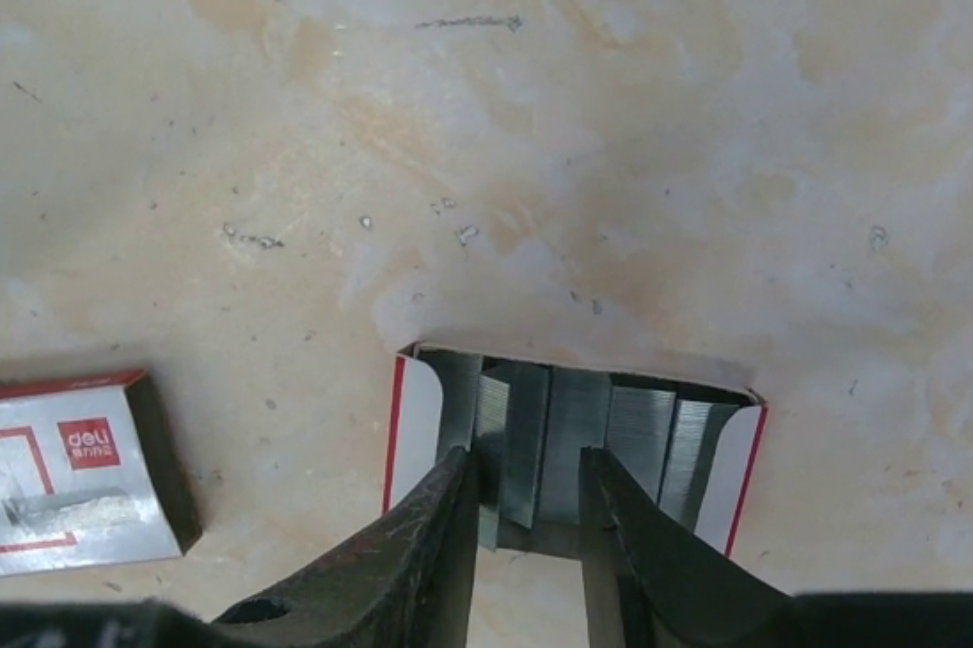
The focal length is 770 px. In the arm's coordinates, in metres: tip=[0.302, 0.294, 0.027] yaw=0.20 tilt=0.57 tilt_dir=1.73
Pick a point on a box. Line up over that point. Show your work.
Box: at (20, 476)
Going straight down, the gripper lands at: (530, 442)
Offset right in the picture ~ -0.100 m
Offset up in the picture ~ -0.004 m
Picture right, in the arm's axes = (cos(yaw), sin(yaw)) = (cos(0.20), sin(0.20)) = (0.980, 0.199)
Picture up, in the arm's axes = (-sin(yaw), cos(yaw)) = (-0.199, 0.980)
Move = offset right * picture right + offset up * picture up = -0.100 * (0.980, 0.199) + (-0.004) * (-0.199, 0.980) = (-0.097, -0.024) m
New position = tip + move = (0.302, 0.294) + (-0.097, -0.024) = (0.205, 0.270) m
Distance to move = sqrt((-0.097)**2 + (-0.024)**2) = 0.100 m
Already lined up (within 0.02 m)? 0.100 >= 0.02, so no
